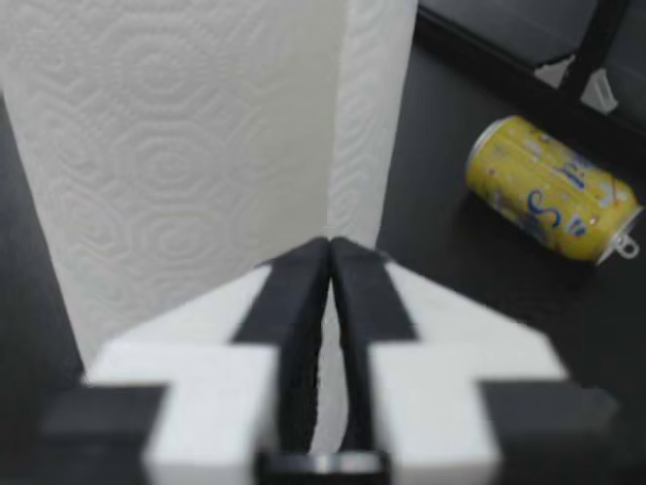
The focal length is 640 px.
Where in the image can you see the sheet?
(374, 111)

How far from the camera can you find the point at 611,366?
1.367 feet

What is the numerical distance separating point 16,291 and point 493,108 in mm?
441

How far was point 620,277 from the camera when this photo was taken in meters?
0.47

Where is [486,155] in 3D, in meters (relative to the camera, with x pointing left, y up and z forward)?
(-0.127, 0.074, 0.491)

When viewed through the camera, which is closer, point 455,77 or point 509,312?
point 509,312

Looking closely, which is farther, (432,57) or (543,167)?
(432,57)

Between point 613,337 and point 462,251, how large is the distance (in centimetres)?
11.8

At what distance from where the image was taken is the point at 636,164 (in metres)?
0.56

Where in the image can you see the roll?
[171, 153]

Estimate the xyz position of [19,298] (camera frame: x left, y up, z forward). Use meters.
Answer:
(0.193, -0.030, 0.413)

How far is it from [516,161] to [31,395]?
0.36m

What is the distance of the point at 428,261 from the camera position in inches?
18.56

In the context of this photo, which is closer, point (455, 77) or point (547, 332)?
point (547, 332)

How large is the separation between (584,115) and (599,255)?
21.1 centimetres

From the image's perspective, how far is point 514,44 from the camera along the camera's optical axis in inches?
27.14

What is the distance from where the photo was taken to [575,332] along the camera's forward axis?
0.43m

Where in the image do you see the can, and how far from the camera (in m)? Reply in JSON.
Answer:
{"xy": [551, 192], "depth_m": 0.460}

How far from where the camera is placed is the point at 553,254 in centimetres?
48.5

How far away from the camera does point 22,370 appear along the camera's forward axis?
0.38 m
